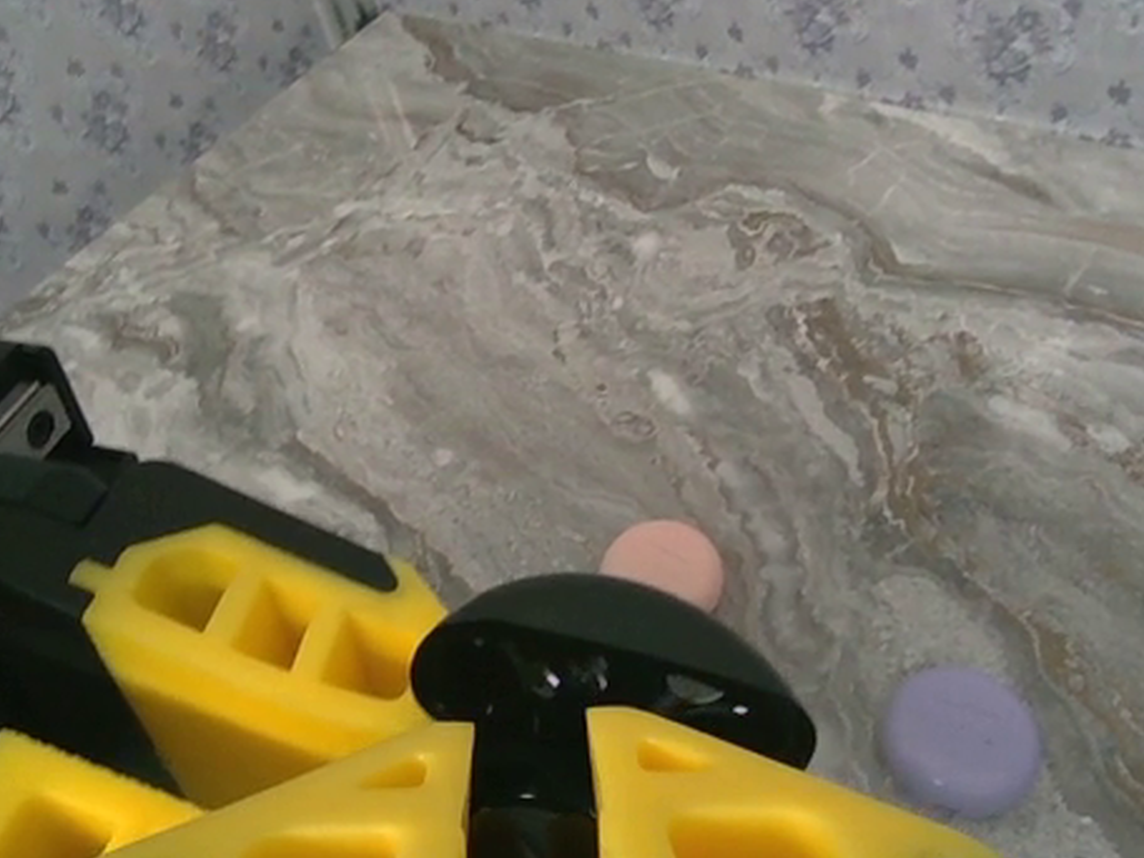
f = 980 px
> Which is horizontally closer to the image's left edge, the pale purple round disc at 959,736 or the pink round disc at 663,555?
the pink round disc
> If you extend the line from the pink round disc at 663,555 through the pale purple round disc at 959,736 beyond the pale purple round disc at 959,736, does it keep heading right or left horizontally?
right
